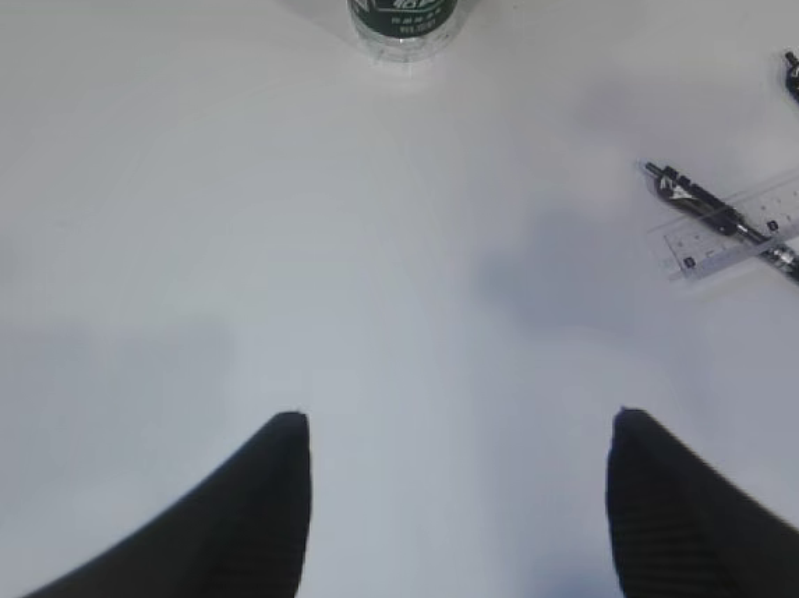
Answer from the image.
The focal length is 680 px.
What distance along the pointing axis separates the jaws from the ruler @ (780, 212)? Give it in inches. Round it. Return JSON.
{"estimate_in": 10}

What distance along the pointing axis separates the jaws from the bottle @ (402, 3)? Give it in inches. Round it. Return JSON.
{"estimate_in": 10}

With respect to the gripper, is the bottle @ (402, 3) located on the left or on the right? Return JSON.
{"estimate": "left"}

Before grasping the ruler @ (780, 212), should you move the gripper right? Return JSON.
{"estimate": true}

